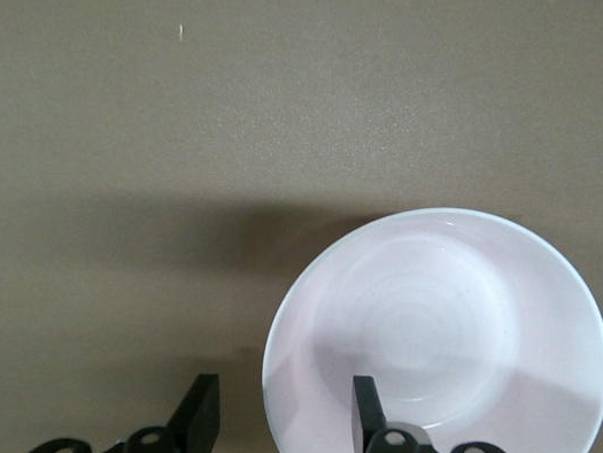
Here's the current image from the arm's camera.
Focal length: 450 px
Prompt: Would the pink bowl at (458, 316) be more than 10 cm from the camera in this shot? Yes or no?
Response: Yes

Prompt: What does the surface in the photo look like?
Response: Plain, smooth and grayish-brown

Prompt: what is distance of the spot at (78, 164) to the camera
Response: 18.8 cm

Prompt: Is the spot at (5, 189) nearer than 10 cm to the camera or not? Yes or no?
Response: No

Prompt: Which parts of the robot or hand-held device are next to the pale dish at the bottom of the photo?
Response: Jaws

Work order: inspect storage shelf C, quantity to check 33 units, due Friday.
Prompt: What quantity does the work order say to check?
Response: 33 units

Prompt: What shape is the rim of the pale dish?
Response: The rim is round, like a circle.

